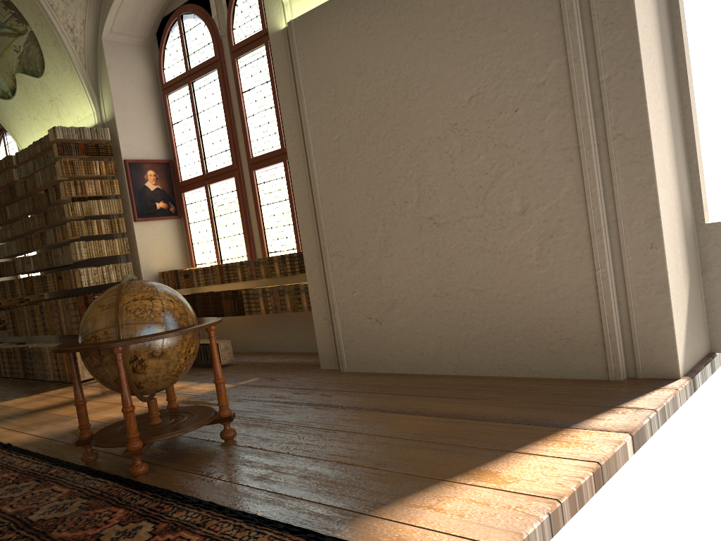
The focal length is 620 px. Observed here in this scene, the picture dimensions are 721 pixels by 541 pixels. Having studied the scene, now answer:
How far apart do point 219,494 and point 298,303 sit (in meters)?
4.30

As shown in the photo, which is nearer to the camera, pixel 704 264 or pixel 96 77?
pixel 704 264

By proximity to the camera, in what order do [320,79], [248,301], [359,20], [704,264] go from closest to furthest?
[704,264] → [359,20] → [320,79] → [248,301]

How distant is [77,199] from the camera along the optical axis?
1008 cm

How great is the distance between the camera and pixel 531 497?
10.4 feet

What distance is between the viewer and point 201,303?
9.48m

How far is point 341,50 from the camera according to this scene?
6.53 meters

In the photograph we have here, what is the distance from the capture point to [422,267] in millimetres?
6234

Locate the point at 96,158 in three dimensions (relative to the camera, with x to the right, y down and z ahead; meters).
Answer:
(-4.36, -2.05, 10.32)

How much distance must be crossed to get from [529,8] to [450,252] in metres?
2.21

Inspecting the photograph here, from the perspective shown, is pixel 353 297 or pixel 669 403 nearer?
pixel 669 403

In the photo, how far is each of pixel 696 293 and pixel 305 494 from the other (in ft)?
12.5

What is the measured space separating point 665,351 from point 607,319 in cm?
48

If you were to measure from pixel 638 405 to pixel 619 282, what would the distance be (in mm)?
1116

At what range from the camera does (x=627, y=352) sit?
16.7 ft

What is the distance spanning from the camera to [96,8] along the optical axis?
32.0 feet

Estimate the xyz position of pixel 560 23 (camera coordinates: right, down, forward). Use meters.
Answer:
(1.60, -2.07, 4.98)

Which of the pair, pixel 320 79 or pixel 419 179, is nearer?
pixel 419 179

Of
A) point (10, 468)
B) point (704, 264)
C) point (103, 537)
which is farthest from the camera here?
point (704, 264)

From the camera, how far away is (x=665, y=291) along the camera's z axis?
15.9ft

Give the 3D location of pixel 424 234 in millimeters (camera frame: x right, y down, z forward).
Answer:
(635, -473, 6152)

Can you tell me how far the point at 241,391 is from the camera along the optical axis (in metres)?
6.93

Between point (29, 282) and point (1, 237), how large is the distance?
1.36m
